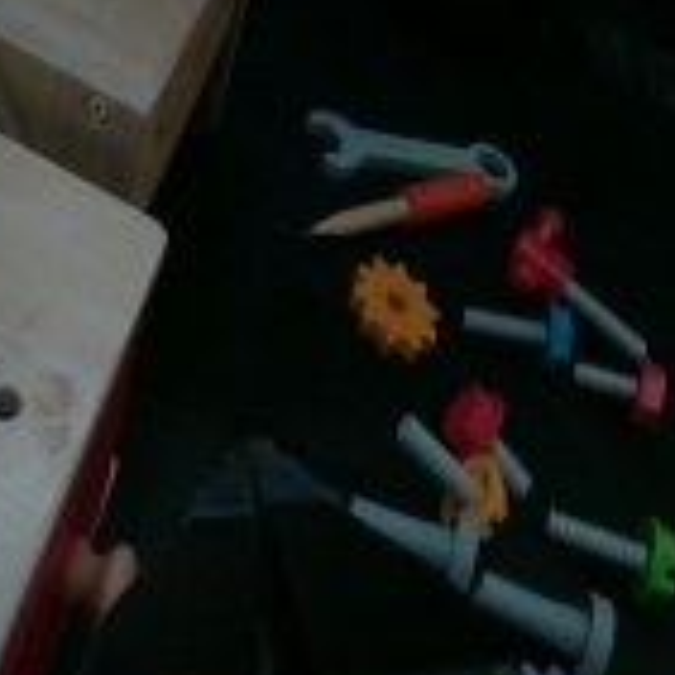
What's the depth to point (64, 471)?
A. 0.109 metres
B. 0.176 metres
B. 0.176 metres
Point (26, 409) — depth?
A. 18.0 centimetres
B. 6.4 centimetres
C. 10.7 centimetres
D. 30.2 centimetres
A. 18.0 centimetres
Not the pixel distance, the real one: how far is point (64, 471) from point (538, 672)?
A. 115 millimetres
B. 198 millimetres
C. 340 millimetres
B. 198 millimetres
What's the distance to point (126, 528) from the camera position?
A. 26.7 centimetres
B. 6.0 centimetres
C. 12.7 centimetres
A. 26.7 centimetres
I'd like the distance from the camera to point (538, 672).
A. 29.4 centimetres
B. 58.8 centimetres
A. 29.4 centimetres
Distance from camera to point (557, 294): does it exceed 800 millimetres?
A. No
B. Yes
A. No
